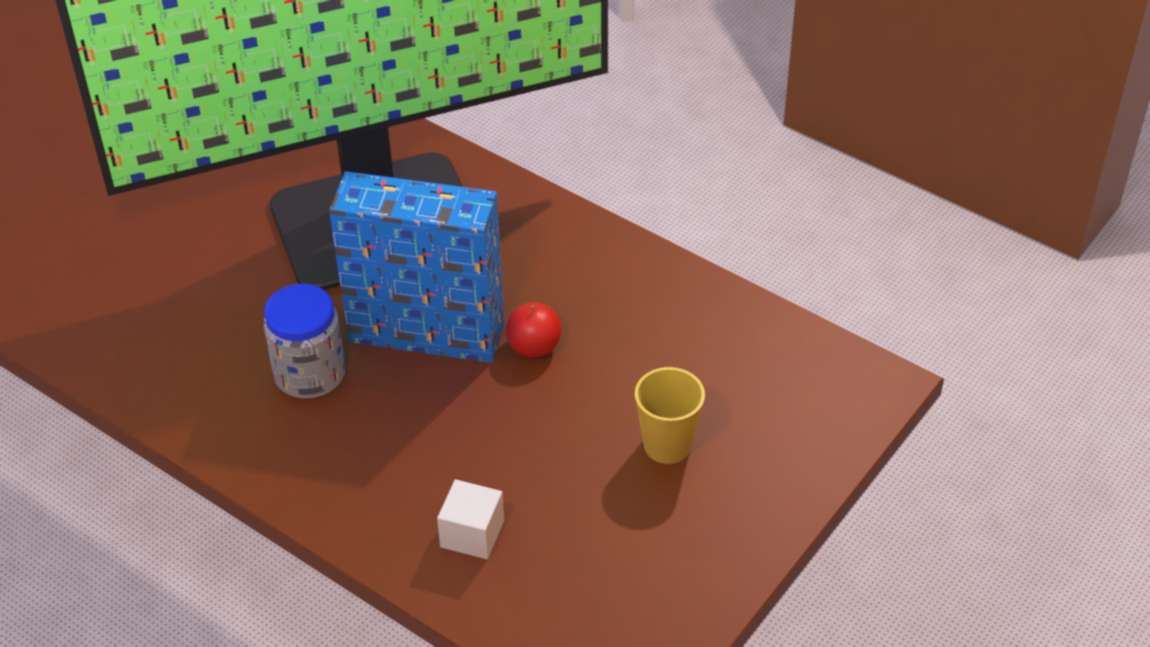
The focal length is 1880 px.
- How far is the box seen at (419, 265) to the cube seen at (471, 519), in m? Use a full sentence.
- From the box seen at (419, 265) to the cube seen at (471, 519) it is 0.28 m.
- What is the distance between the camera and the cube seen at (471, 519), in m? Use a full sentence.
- From the look of it, the cube seen at (471, 519) is 1.82 m from the camera.
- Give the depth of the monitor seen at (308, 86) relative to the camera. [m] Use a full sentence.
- The monitor seen at (308, 86) has a depth from the camera of 1.99 m.
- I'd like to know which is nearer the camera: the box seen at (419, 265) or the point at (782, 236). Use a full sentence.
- Measured from the camera, the closer of the box seen at (419, 265) and the point at (782, 236) is the box seen at (419, 265).
